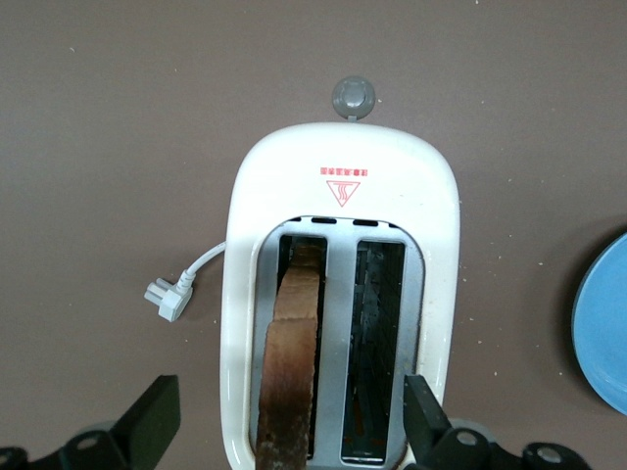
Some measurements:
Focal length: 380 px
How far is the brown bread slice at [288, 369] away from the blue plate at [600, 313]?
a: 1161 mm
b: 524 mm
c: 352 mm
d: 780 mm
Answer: c
